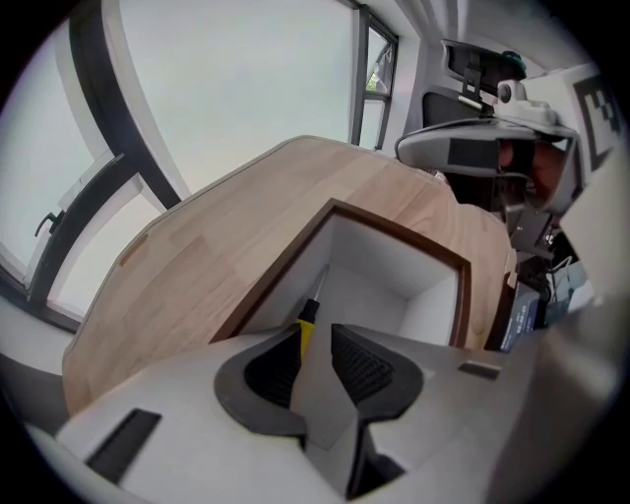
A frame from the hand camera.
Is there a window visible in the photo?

Yes, there is a window visible in the photo.

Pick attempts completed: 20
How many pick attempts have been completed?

A total of 20 pick attempts have been completed.

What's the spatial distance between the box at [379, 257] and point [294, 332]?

9.8 centimetres

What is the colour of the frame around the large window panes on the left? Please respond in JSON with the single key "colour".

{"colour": "black"}

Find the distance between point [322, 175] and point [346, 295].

27.2 centimetres

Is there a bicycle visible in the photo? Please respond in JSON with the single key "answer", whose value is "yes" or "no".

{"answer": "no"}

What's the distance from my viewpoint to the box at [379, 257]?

13.3 centimetres

